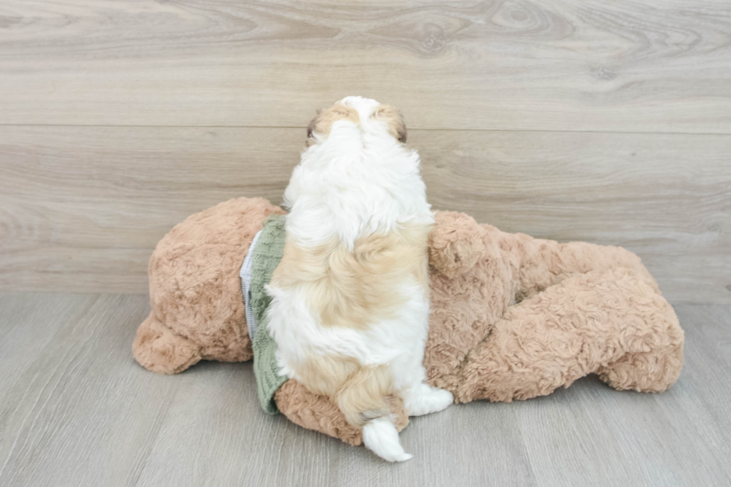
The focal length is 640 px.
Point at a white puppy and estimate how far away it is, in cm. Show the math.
Position in the image: (356, 272)
Opposite edges: (350, 96), (365, 445)
Span in pixels = sqrt((365 - 350)^2 + (445 - 96)^2) = 349 px
Physical span ≈ 25.9 cm
Depth = focal length * physical span / span in pixels = 640 * 25.9 / 349 = 47.5 cm
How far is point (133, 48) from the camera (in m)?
0.597
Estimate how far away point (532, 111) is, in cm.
60.8
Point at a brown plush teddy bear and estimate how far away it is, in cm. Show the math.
Position in the image: (472, 313)
Opposite edges: (151, 298), (681, 332)
Span in pixels = sqrt((681 - 151)^2 + (332 - 298)^2) = 531 px
Physical span ≈ 45.5 cm
Depth = focal length * physical span / span in pixels = 640 * 45.5 / 531 = 54.8 cm
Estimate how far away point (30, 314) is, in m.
0.678
